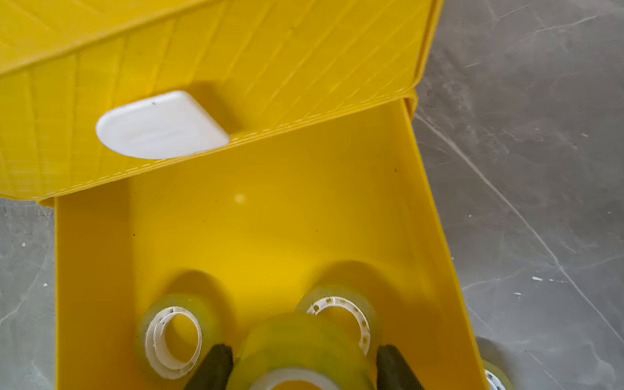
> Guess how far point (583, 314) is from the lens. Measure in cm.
25 centimetres
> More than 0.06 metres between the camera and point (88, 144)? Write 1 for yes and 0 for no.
1
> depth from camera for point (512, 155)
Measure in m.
0.28 metres
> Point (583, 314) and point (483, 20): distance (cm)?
24 centimetres
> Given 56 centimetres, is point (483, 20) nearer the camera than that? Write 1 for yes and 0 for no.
1
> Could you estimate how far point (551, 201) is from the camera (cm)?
26 centimetres
